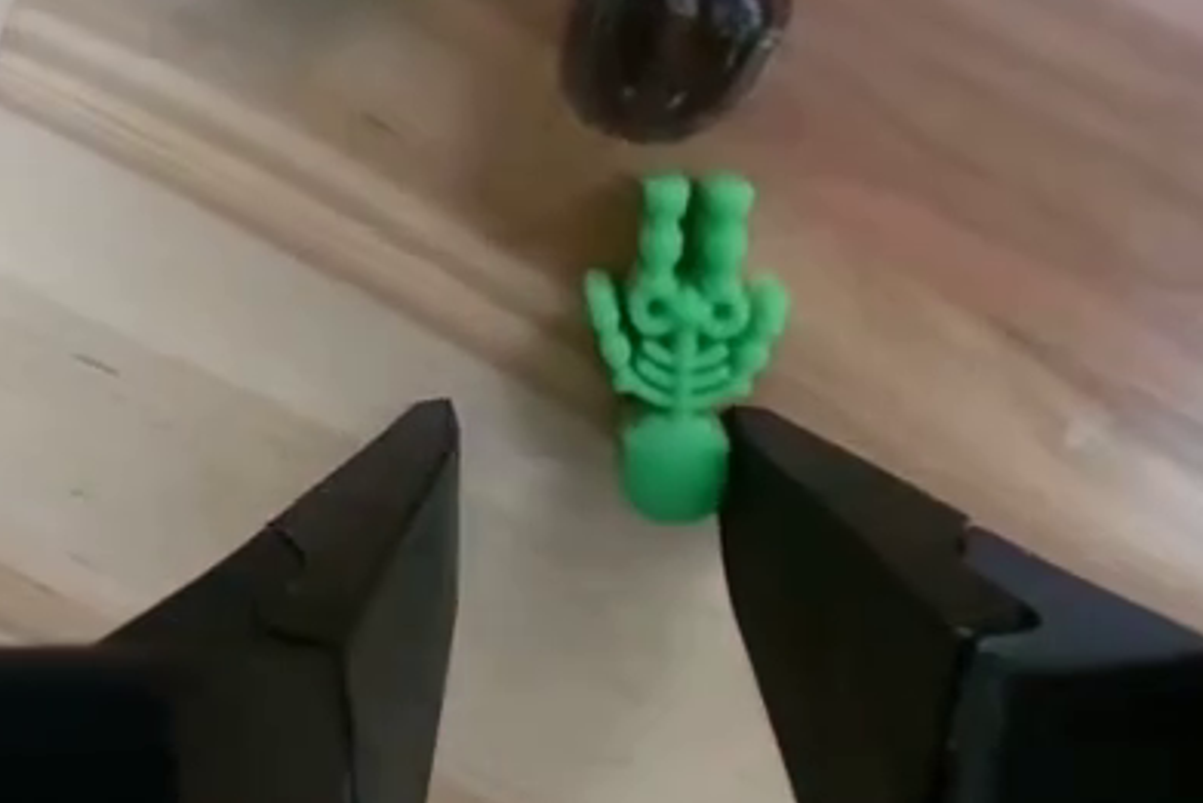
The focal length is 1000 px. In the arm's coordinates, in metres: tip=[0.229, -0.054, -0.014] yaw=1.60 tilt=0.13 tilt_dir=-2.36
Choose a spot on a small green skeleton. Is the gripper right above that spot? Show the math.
Small green skeleton: at (681, 336)
Spot straight below the gripper: (604, 436)
Gap right in the image: about 0.007 m
Gap up in the image: about 0.016 m
Image right, in the arm's axes = (cos(yaw), sin(yaw)) = (cos(1.60), sin(1.60)) = (-0.029, 1.000)
Image up, in the arm's axes = (-sin(yaw), cos(yaw)) = (-1.000, -0.029)
Move = gap right * image right + gap up * image up = 0.007 * (-0.029, 1.000) + 0.016 * (-1.000, -0.029) = (-0.016, 0.007) m
New position = tip + move = (0.229, -0.054) + (-0.016, 0.007) = (0.213, -0.047) m
Length of the move = sqrt((-0.016)^2 + 0.007^2) = 0.017 m
Lined up (within 0.02 m)? 0.017 < 0.02, so yes
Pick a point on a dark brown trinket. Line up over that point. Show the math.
Dark brown trinket: at (672, 16)
Spot straight below the gripper: (604, 436)
Gap right in the image: about 0.004 m
Gap up in the image: about 0.045 m
Image right, in the arm's axes = (cos(yaw), sin(yaw)) = (cos(1.60), sin(1.60)) = (-0.029, 1.000)
Image up, in the arm's axes = (-sin(yaw), cos(yaw)) = (-1.000, -0.029)
Move = gap right * image right + gap up * image up = 0.004 * (-0.029, 1.000) + 0.045 * (-1.000, -0.029) = (-0.045, 0.003) m
New position = tip + move = (0.229, -0.054) + (-0.045, 0.003) = (0.184, -0.051) m
Length of the move = sqrt((-0.045)^2 + 0.003^2) = 0.045 m
Lined up already (within 0.02 m)? 0.045 >= 0.02, so no
